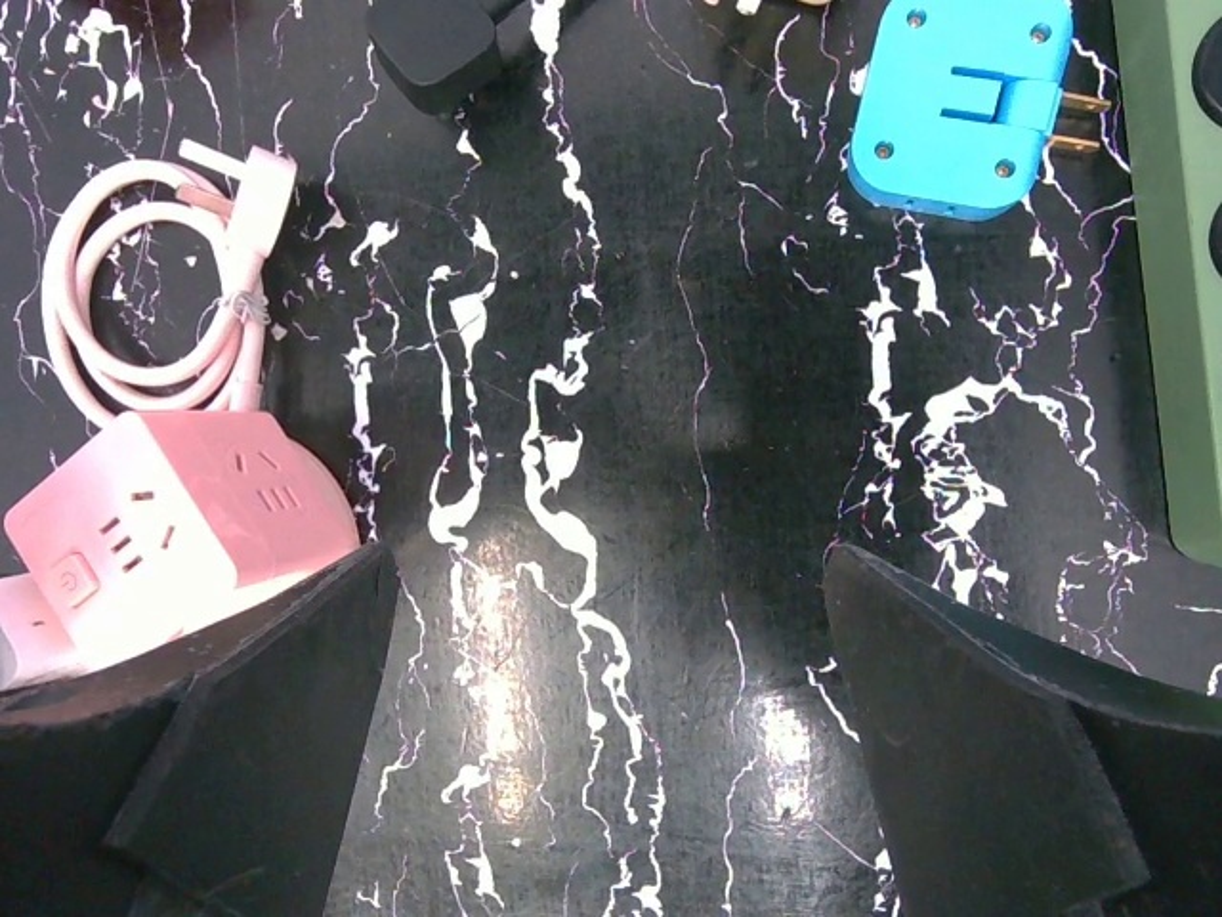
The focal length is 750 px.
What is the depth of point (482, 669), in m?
0.284
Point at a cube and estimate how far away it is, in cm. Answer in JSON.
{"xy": [163, 537], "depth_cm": 20.5}
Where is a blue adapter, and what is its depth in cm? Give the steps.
Position in the image: (965, 106)
Endpoints: (865, 82), (1057, 119)
Apparent size = sqrt((1057 - 865)**2 + (119 - 82)**2) = 196 px
Actual size ~ 5.7 cm
Distance from the camera = focal length * actual size / apparent size = 750 * 5.7 / 196 = 21.8 cm
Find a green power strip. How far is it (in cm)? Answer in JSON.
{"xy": [1184, 268], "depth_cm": 20.7}
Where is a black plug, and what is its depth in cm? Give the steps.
Position in the image: (443, 42)
Endpoints: (379, 57), (501, 57)
Apparent size = 501 - 379 = 122 px
Actual size ~ 3.8 cm
Distance from the camera = focal length * actual size / apparent size = 750 * 3.8 / 122 = 23.4 cm
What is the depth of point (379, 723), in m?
0.294
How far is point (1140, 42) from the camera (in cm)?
21.5
